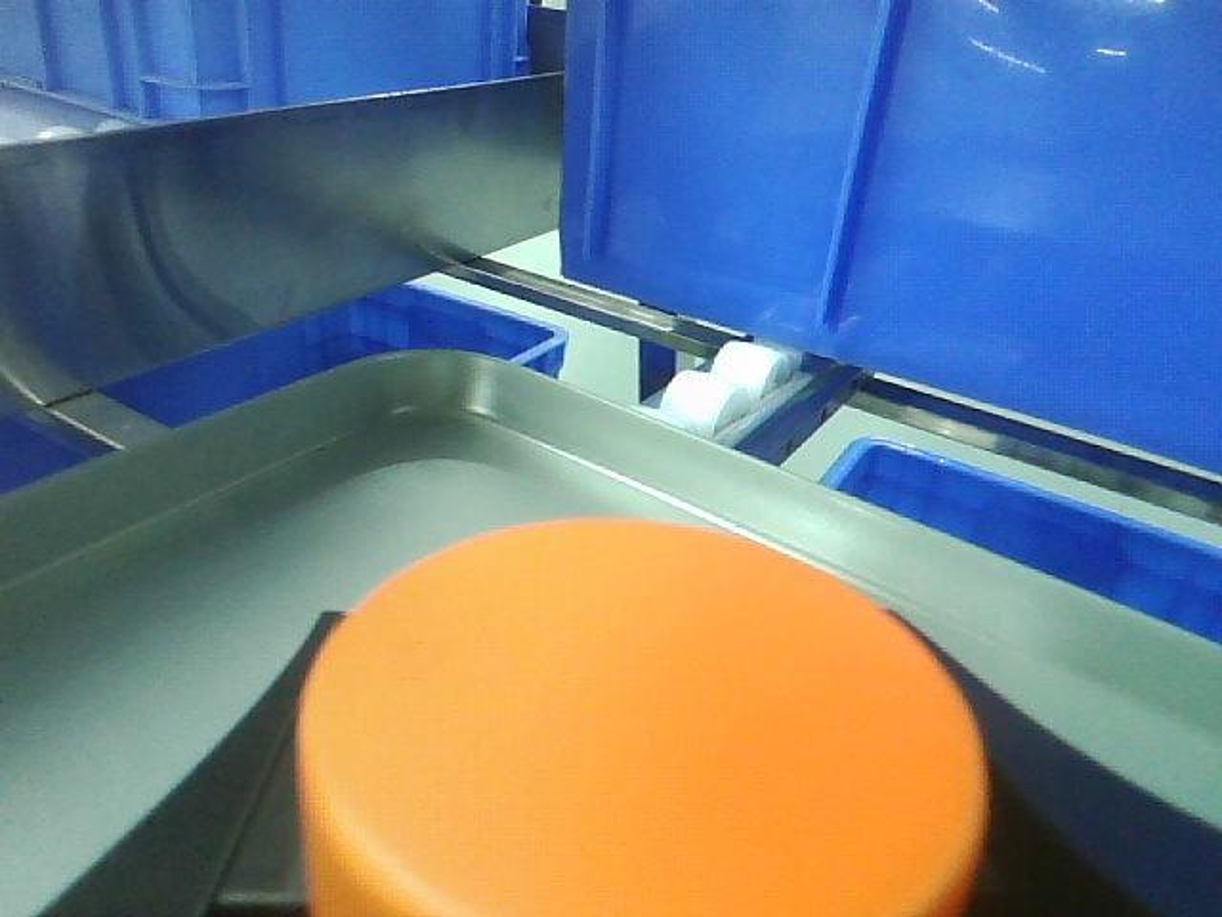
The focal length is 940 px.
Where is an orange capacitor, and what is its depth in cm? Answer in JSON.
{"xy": [575, 717], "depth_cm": 6.8}
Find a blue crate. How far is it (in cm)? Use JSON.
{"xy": [1104, 553], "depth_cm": 82.6}
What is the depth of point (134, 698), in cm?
19.1
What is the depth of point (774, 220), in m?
0.348
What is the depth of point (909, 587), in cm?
24.9
